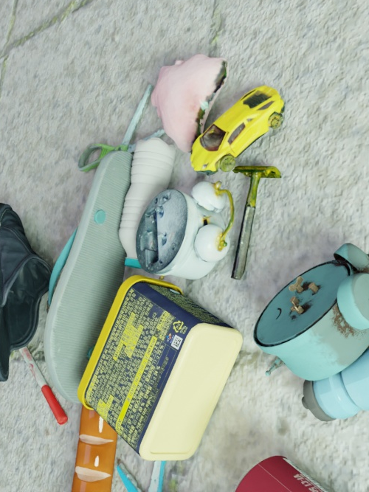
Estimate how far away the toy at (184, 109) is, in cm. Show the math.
Edges: (220, 57), (177, 148)
Physical size ≈ 10.4 cm
Size in pixels = √((220 − 177)² + (148 − 57)²) = 101 px
Focal length ≈ 680 px
Distance = focal length × physical size ÷ size in pixels = 680 × 10.4 ÷ 101 = 70.0 cm
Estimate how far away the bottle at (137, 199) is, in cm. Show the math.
Edges: (157, 137), (133, 265)
Physical size ≈ 13.8 cm
Size in pixels = √((157 − 133)² + (265 − 137)²) = 130 px
Distance = focal length × physical size ÷ size in pixels = 680 × 13.8 ÷ 130 = 72.2 cm
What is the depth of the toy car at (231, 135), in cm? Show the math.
Edges: (194, 170), (279, 93)
Physical size ≈ 10.7 cm
Size in pixels = √((279 − 194)² + (170 − 93)²) = 115 px
Distance = focal length × physical size ÷ size in pixels = 680 × 10.7 ÷ 115 = 63.3 cm
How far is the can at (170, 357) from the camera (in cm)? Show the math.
Edges: (188, 297), (126, 442)
Physical size ≈ 14.3 cm
Size in pixels = √((188 − 126)² + (442 − 297)²) = 158 px
Distance = focal length × physical size ÷ size in pixels = 680 × 14.3 ÷ 158 = 61.5 cm
